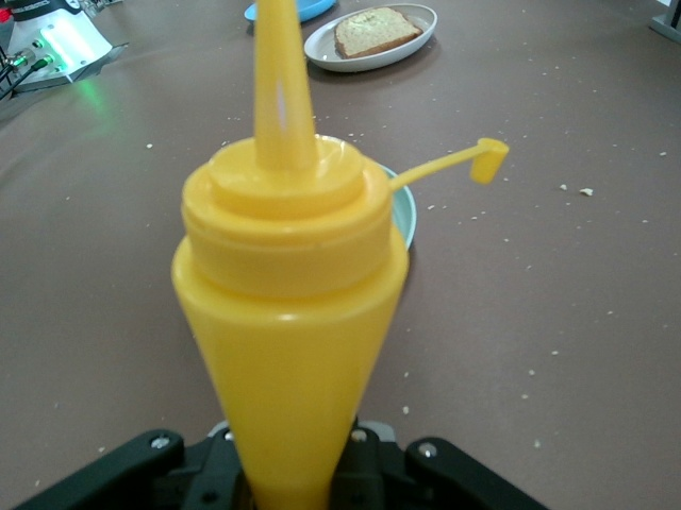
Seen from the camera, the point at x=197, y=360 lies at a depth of three hundred four millimetres.
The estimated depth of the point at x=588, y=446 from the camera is two hundred ten millimetres.
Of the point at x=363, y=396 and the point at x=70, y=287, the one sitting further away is the point at x=70, y=287.
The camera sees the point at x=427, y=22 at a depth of five hundred eighty-seven millimetres.
